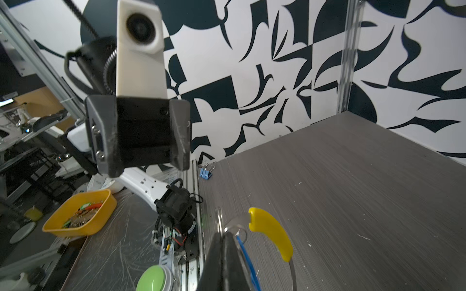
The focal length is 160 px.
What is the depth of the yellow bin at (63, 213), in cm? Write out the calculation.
Actual size ≈ 25.6 cm
Edge pixels: (48, 219), (113, 209)
Apparent size = √((113 - 48)² + (219 - 209)²) = 66 px
Distance from the camera = focal length · actual size / apparent size = 160 · 25.6 / 66 = 62.1 cm
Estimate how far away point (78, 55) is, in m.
0.188
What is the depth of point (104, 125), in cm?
11.8
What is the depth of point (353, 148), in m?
0.557
